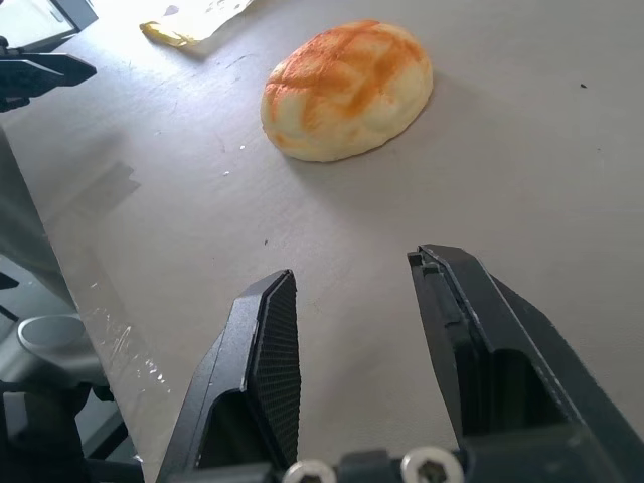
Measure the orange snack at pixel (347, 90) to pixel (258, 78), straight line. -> Best guess: 5.0in.
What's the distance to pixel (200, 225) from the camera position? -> Its depth is about 8.5in.
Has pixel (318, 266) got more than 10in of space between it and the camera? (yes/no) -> No
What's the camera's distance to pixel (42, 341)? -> About 15.4in.
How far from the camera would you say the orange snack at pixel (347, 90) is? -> Depth: 6.9in.
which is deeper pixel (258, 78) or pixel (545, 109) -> The more distant is pixel (258, 78).
